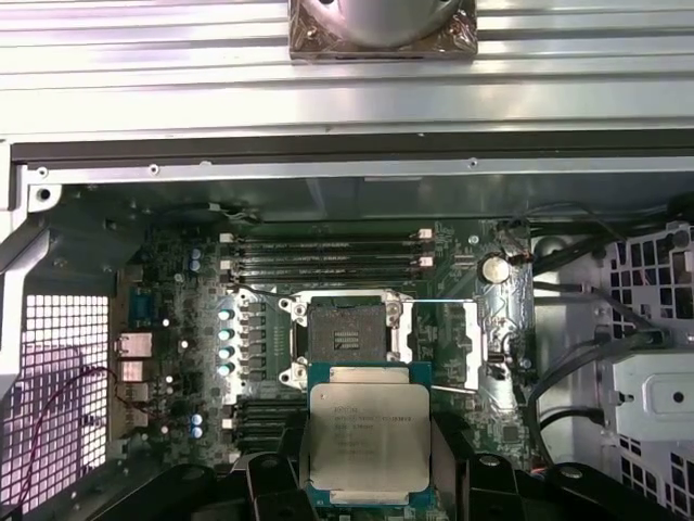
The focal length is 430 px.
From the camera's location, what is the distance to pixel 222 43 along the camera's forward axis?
0.364 meters

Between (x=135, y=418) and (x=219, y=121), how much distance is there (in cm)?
24.0

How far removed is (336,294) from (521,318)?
0.141m

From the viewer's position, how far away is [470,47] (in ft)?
1.165

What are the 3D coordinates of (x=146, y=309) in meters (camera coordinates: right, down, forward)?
(-0.150, 0.034, 0.326)

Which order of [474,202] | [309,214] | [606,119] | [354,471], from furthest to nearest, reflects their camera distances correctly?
[606,119]
[309,214]
[474,202]
[354,471]

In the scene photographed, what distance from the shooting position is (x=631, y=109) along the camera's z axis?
0.350 metres

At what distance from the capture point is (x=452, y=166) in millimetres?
185

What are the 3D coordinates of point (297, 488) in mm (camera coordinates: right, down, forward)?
(-11, 51, 98)

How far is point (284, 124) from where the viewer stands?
0.357 m

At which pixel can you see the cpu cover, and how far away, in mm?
(474, 338), 325 mm

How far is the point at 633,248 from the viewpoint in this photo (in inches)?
11.96

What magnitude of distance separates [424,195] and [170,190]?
0.151 m

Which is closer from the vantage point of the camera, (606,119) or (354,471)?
(354,471)

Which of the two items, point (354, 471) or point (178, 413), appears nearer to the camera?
point (354, 471)

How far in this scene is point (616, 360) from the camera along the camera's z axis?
0.804 feet

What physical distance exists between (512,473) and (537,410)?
246 millimetres

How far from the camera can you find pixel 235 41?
14.35 inches
